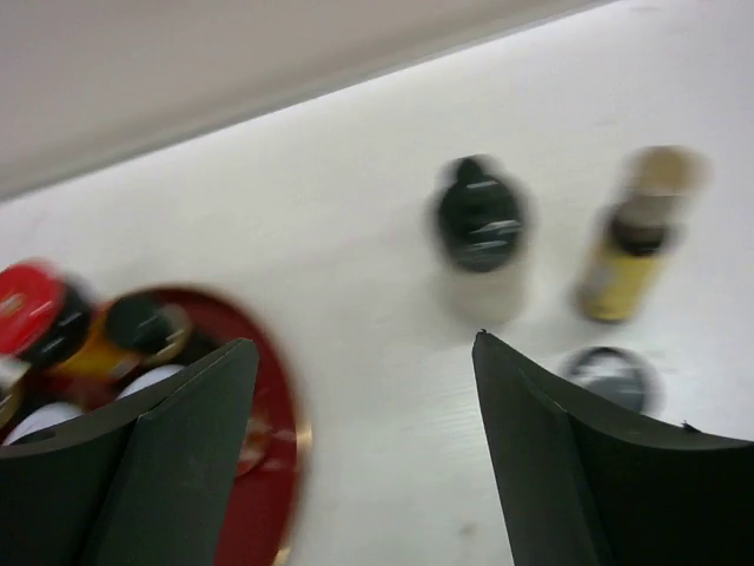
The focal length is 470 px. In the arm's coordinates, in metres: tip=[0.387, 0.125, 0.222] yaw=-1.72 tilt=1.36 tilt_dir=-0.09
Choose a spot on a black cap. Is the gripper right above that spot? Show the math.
Black cap: at (480, 215)
Spot straight below the gripper: (452, 442)
Offset right in the picture ≈ 0.041 m
Offset up in the picture ≈ 0.099 m
Picture right, in the arm's axes = (cos(yaw), sin(yaw)) = (cos(-1.72), sin(-1.72)) = (-0.149, -0.989)
Picture up, in the arm's axes = (-sin(yaw), cos(yaw)) = (0.989, -0.149)
Move = offset right × picture right + offset up × picture up = 0.041 × (-0.149, -0.989) + 0.099 × (0.989, -0.149) = (0.092, -0.055) m
Goal = tip + move = (0.387, 0.125) + (0.092, -0.055) = (0.479, 0.070) m
Length of the move = √(0.092² + (-0.055)²) = 0.107 m
Lined up (within 0.02 m)? 0.107 ≥ 0.02, so no
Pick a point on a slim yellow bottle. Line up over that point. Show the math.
Slim yellow bottle: at (629, 256)
Spot straight below the gripper: (452, 442)
Offset right in the picture ≈ 0.114 m
Offset up in the picture ≈ 0.073 m
Picture right, in the arm's axes = (cos(yaw), sin(yaw)) = (cos(-1.72), sin(-1.72)) = (-0.149, -0.989)
Picture up, in the arm's axes = (-sin(yaw), cos(yaw)) = (0.989, -0.149)
Move = offset right × picture right + offset up × picture up = 0.114 × (-0.149, -0.989) + 0.073 × (0.989, -0.149) = (0.055, -0.124) m
Goal = tip + move = (0.387, 0.125) + (0.055, -0.124) = (0.442, 0.001) m
Length of the move = √(0.055² + (-0.124)²) = 0.136 m
Lined up before moving (within 0.02 m)? 0.136 ≥ 0.02, so no
